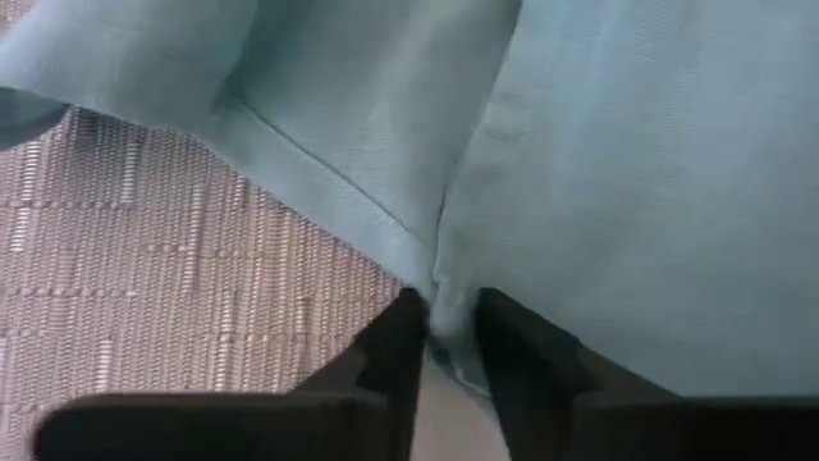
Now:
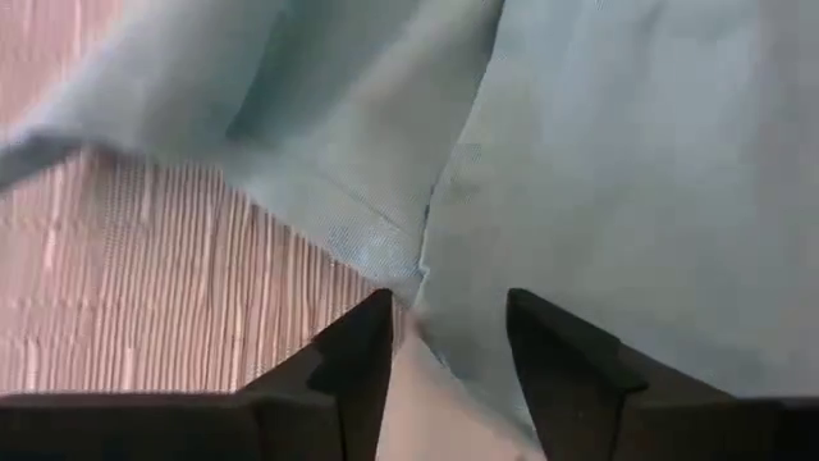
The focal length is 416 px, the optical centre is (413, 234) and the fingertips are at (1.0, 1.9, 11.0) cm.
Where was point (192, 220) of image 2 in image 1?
[178, 198]
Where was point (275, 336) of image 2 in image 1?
[266, 330]
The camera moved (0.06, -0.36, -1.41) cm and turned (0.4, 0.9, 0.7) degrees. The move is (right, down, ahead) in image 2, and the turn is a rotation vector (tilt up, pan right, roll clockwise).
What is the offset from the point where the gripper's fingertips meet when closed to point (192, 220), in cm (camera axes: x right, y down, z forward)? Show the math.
In image 1: (178, 198)
Lens distortion: small
Corrected for the turn = (178, 198) rotated by (-0.4, -0.9, -0.7) degrees = (169, 204)
Shift in x = 169 - 192 = -23 px
Pixels from centre = 169 - 413 = -244 px
Depth = (focal length × move right - pixels from centre × move ahead) / shift = (416 × 0.06 - (-244) × (-1.41)) / (-23) = (24.96 - 344.04) / (-23) = -319.08 / (-23) = 13.9 cm
Right of the camera = (x - centre x) × depth / focal length = (192 - 413) × 13.9 / 416 = -7.4 cm
Down from the camera = (y - centre y) × depth / focal length = (220 - 234) × 13.9 / 416 = -0.5 cm
From the fingertips = (right, down, depth) - fingertips = (-7.4, -0.5, 13.9) - (1.0, 1.9, 11.0) = (-8.4, -2.4, 2.9) cm
Between the fingers? no
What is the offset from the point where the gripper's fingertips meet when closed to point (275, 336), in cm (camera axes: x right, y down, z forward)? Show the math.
In image 1: (266, 330)
Lens distortion: small
Corrected for the turn = (266, 330) rotated by (-0.4, -0.9, -0.7) degrees = (260, 335)
Shift in x = 260 - 275 = -15 px
Pixels from centre = 260 - 413 = -153 px
Depth = (focal length × move right - pixels from centre × move ahead) / shift = (416 × 0.06 - (-153) × (-1.41)) / (-15) = (24.96 - 215.73) / (-15) = -190.77 / (-15) = 12.7 cm
Right of the camera = (x - centre x) × depth / focal length = (275 - 413) × 12.7 / 416 = -4.2 cm
Down from the camera = (y - centre y) × depth / focal length = (336 - 234) × 12.7 / 416 = 3.1 cm
From the fingertips = (right, down, depth) - fingertips = (-4.2, 3.1, 12.7) - (1.0, 1.9, 11.0) = (-5.2, 1.2, 1.7) cm
Between the fingers? no
